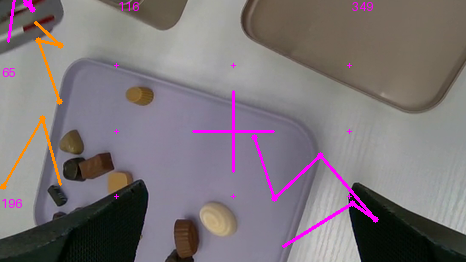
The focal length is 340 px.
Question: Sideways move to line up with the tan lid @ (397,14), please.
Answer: Right 11.7 centimeters

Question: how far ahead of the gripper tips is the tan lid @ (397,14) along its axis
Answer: 17.2 centimeters

